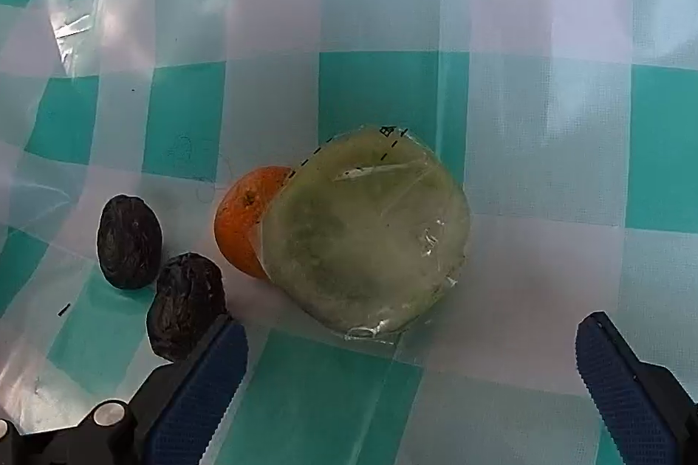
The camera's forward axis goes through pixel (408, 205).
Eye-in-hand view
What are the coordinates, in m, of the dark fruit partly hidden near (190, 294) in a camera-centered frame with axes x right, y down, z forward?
(-0.075, 0.032, 0.137)

